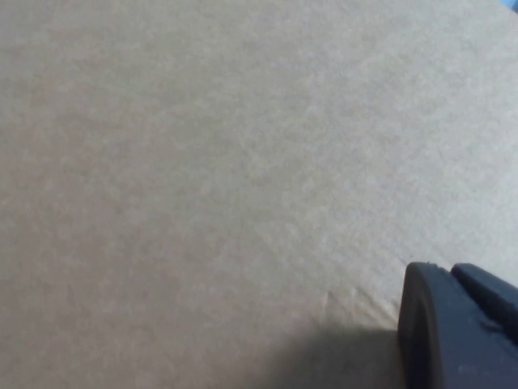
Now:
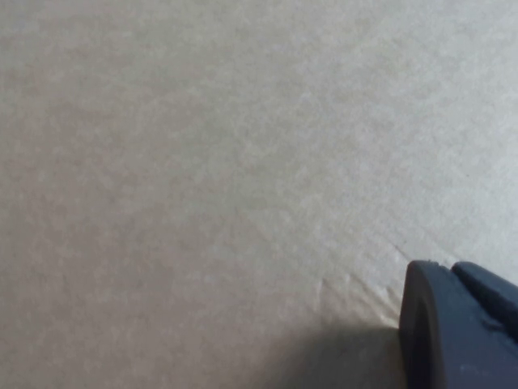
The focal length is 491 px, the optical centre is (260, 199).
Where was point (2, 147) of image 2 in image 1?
[11, 156]
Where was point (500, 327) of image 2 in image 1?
on the gripper
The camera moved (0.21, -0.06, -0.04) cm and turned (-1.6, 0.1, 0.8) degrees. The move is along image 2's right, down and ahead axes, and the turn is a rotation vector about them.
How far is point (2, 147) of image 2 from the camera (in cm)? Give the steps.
Match in image 1: (11, 156)
Lens distortion: small
Corrected for the turn = (11, 156) rotated by (1.6, -0.1, -0.8) degrees = (9, 146)
Parallax in x = 9 - 2 = 7 px, too small to triangulate
Depth by eye ≈ 13.7 cm
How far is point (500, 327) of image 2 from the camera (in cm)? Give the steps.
Match in image 1: it moves with the camera, so can't triangulate
Depth by eye ≈ 8.8 cm
